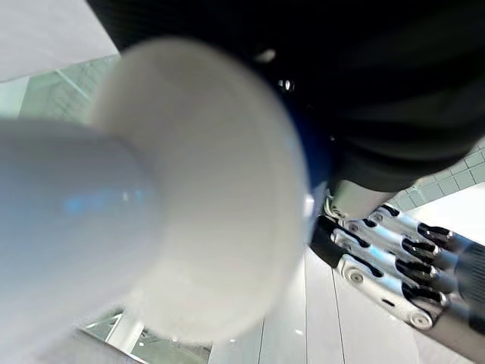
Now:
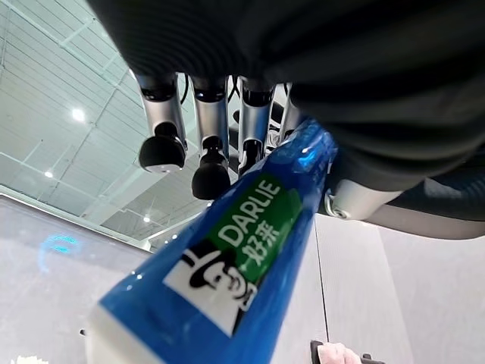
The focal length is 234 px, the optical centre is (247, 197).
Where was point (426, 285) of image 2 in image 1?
out of view
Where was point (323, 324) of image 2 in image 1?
out of view
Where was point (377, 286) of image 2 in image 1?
out of view
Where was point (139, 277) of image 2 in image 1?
on the gripper
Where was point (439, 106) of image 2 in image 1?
on the gripper
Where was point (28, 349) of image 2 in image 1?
out of view
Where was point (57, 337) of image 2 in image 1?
out of view
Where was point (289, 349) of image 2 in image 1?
out of view
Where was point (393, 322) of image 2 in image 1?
out of view
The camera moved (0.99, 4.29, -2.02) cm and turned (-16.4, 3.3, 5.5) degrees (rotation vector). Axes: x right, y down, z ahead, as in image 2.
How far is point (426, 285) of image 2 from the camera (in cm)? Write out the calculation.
Match in image 1: out of view, so can't triangulate
Estimated depth ≈ 104.6 cm
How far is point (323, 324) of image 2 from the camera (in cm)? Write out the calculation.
Match in image 1: out of view, so can't triangulate
Estimated depth ≈ 70.1 cm
